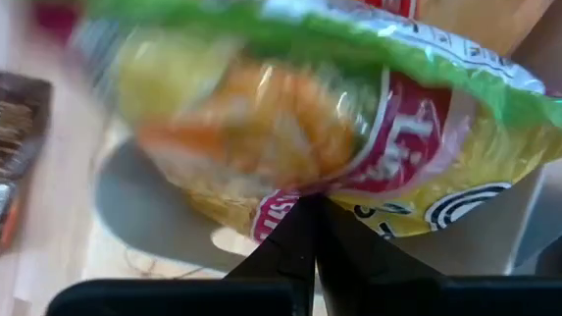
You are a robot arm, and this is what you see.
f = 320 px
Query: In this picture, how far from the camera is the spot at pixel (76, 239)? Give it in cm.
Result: 20.6 cm
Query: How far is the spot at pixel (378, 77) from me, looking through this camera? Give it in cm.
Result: 6.8 cm
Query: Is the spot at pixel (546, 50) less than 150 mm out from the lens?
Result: yes
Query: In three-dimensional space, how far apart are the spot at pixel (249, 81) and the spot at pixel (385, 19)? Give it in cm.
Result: 3.3 cm
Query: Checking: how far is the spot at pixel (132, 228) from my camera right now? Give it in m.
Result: 0.120 m
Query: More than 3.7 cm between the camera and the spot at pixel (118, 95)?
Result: yes
